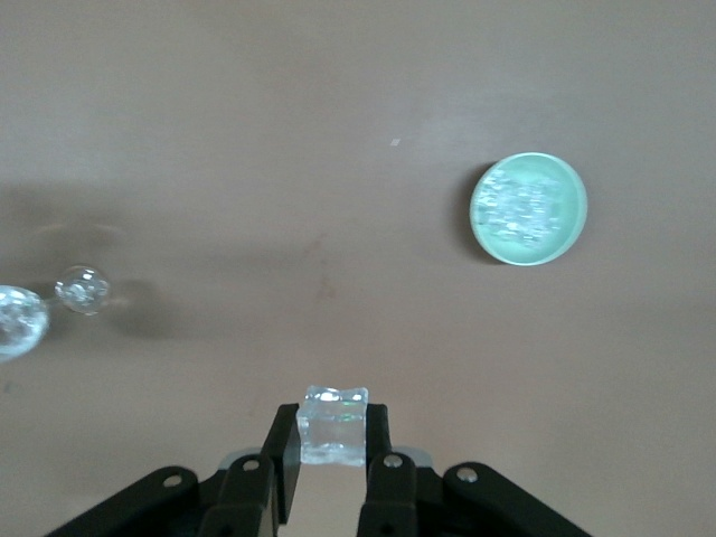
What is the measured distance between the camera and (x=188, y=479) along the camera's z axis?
109mm

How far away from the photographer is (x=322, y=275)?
586 mm

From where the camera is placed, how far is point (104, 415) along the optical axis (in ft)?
2.053

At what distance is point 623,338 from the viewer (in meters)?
0.605

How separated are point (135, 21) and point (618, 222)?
2.182 ft

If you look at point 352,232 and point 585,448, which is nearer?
point 352,232

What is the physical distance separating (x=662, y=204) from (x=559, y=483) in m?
0.431

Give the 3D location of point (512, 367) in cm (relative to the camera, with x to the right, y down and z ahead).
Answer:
(21.6, 13.8, 61.3)

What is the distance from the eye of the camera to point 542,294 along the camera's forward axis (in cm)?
59.2

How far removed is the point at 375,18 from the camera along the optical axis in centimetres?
52.5

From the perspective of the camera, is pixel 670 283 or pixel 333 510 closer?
pixel 670 283

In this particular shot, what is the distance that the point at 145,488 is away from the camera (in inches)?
4.14

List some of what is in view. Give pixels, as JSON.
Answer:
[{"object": "clear ice cube", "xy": [332, 424]}]

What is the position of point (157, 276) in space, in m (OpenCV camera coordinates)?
(-0.276, 0.009, 0.586)

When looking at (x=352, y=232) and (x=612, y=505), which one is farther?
(x=612, y=505)

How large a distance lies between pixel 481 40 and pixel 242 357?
52.0 cm

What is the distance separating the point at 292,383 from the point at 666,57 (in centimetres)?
64.5

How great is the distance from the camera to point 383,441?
13.0cm
